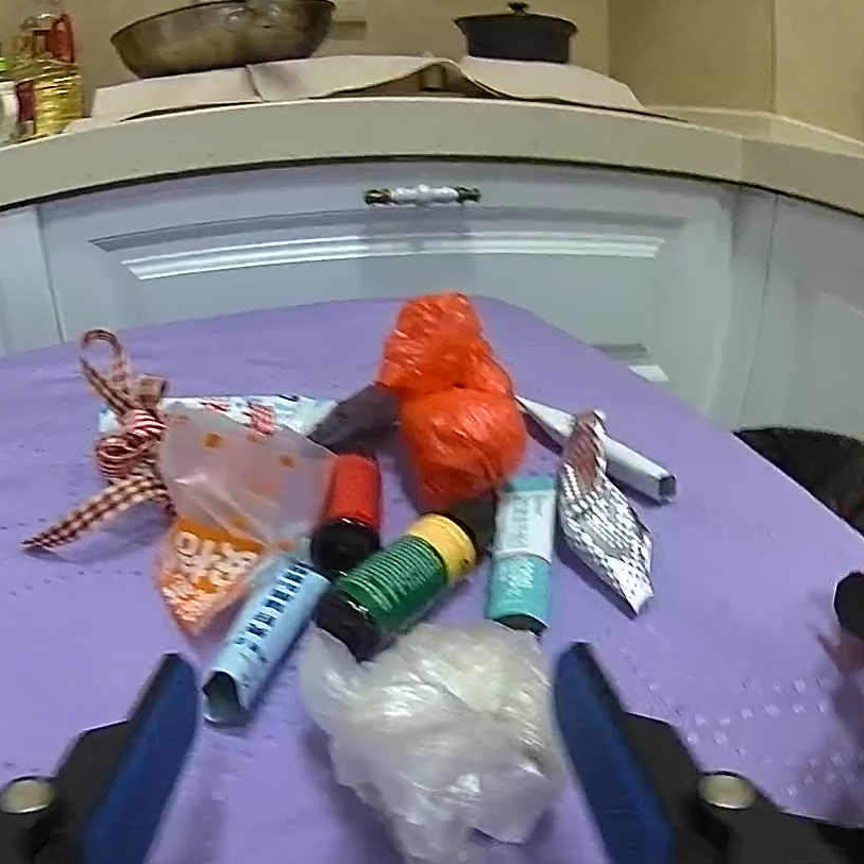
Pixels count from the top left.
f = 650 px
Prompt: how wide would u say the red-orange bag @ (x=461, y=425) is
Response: 4.3 cm

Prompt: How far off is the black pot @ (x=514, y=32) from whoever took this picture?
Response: 73.9 cm.

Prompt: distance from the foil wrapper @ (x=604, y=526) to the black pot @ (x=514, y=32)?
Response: Roughly 86.3 cm in a straight line.

